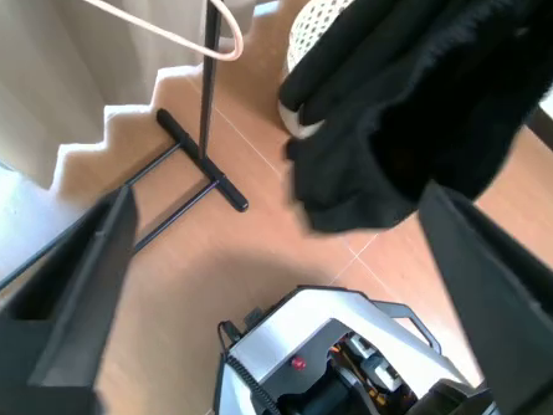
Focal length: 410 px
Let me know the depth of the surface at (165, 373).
111.6 centimetres
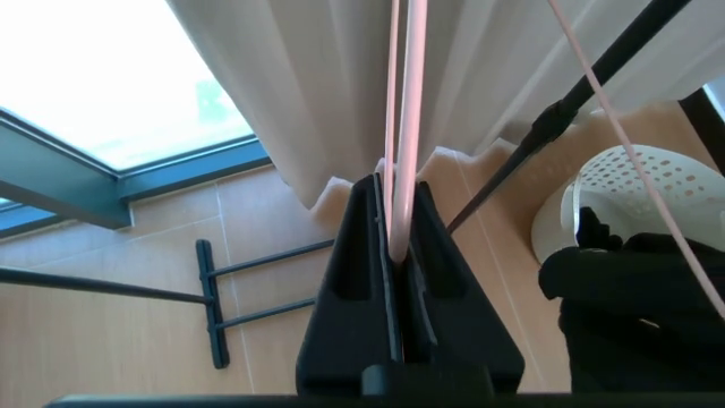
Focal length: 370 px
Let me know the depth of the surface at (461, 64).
80.9 centimetres
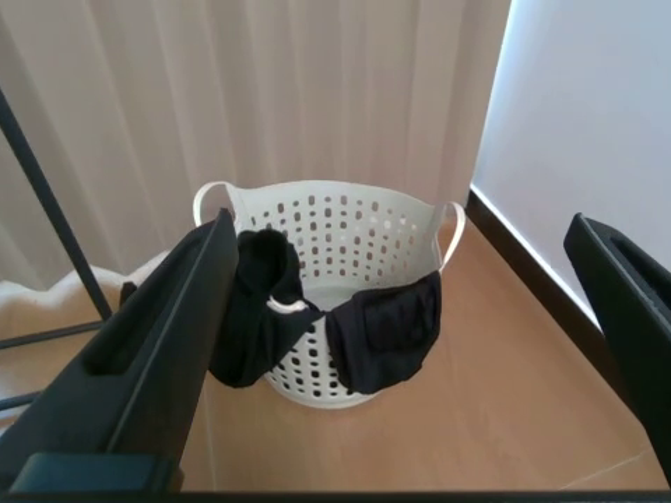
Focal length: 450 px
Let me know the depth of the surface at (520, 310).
110.9 centimetres
